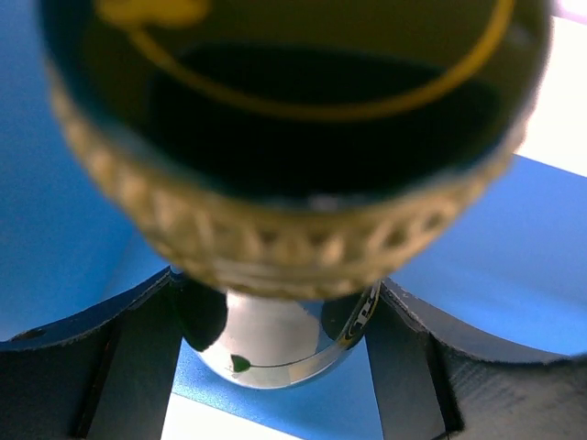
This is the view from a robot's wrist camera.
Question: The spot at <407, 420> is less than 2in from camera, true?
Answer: No

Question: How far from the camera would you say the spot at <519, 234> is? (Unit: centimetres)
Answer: 21.7cm

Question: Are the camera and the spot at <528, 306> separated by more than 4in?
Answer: Yes

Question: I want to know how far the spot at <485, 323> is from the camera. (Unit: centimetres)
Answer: 20.0cm

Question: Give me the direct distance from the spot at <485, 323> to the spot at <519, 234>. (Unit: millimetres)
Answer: 60mm

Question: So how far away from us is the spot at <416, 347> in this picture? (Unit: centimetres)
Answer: 7.2cm

